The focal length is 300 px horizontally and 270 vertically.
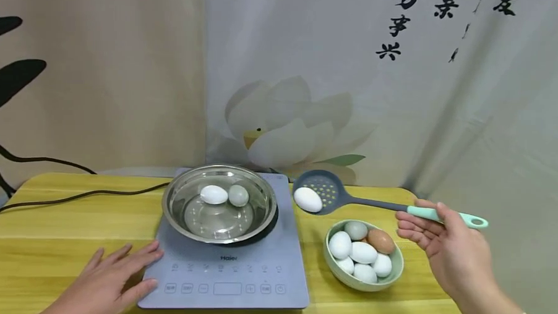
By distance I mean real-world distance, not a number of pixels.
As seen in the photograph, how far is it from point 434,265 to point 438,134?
0.44 meters

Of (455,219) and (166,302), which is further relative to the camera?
(166,302)

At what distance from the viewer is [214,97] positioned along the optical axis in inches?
23.93

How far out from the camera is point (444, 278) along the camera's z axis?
414 mm

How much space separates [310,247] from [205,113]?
0.39 m

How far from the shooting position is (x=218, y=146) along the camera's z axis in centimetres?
70.3

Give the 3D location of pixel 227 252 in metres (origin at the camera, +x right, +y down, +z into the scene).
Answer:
(-0.096, 0.195, 0.563)

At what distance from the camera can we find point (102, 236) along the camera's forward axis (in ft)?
1.94

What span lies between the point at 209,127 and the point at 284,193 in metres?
0.24

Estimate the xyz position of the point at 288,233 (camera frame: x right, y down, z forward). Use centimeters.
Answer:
(1.8, 17.2, 62.3)

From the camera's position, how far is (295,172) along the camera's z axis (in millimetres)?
813

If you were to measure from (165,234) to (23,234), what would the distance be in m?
0.28

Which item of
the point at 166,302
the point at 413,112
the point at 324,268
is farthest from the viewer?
the point at 413,112

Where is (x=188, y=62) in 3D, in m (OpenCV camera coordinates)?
(-0.171, -0.199, 0.539)

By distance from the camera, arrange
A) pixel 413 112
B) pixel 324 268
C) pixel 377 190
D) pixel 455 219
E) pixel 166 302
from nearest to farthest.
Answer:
pixel 455 219, pixel 166 302, pixel 324 268, pixel 413 112, pixel 377 190

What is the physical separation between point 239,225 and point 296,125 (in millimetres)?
280

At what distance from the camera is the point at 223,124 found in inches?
25.95

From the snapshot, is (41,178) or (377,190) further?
(377,190)

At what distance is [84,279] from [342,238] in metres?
0.44

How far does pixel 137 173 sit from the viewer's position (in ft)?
2.36

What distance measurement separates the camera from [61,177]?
0.68 metres

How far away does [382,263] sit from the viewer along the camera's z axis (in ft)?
2.00

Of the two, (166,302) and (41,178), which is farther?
(41,178)
